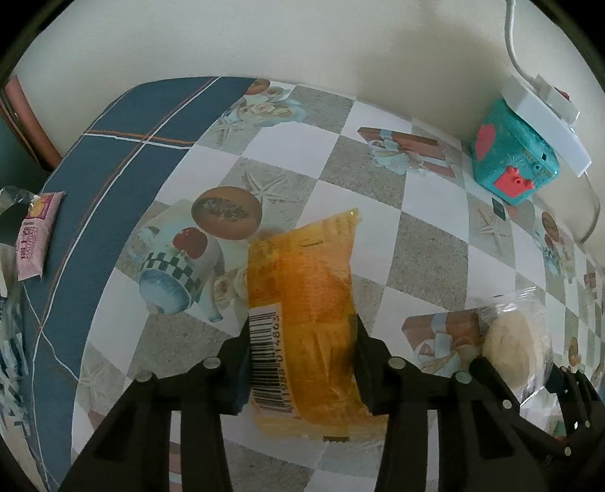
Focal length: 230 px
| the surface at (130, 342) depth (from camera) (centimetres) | 11.7 |
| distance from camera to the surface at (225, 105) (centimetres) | 20.1 |
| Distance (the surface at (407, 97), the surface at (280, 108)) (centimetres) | 14.2 |
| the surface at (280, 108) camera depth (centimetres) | 19.7 |
